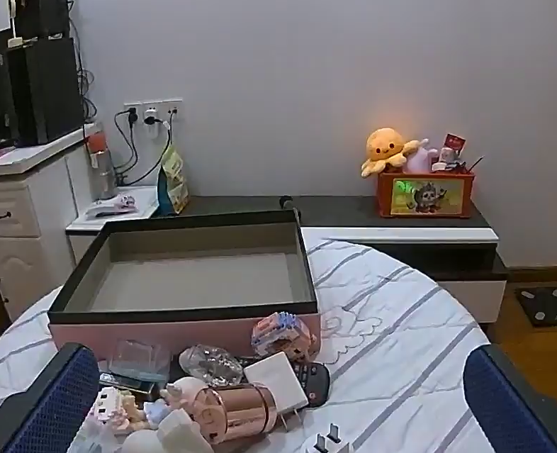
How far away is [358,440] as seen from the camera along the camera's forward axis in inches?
12.42

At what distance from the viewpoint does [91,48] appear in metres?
1.51

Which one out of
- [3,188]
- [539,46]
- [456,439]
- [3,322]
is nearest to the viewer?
[456,439]

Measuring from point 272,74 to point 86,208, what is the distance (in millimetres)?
852

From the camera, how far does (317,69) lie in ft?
4.86

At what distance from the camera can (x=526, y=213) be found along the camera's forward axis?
5.249ft

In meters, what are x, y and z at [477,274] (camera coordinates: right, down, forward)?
(0.641, 0.156, 1.300)

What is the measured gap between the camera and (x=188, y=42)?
1483mm

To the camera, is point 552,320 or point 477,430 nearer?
point 477,430

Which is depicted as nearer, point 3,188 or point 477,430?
point 477,430

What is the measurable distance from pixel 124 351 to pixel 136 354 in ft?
0.05

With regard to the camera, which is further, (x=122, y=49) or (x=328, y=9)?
(x=122, y=49)

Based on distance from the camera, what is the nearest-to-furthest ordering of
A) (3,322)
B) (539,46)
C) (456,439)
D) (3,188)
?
1. (456,439)
2. (3,188)
3. (539,46)
4. (3,322)

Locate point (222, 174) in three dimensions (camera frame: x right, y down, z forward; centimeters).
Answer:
(-21.5, -19.9, 167.3)

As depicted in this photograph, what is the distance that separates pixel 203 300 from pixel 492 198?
145.2 centimetres

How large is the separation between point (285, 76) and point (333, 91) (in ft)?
0.59

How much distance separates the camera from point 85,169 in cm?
153.7

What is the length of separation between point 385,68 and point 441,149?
352 mm

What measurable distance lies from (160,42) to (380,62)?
81.0cm

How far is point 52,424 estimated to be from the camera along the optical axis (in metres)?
0.08

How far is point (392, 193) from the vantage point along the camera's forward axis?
4.630 ft

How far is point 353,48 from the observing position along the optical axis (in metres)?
1.44

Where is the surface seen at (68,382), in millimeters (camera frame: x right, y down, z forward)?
(-49, 37, 89)
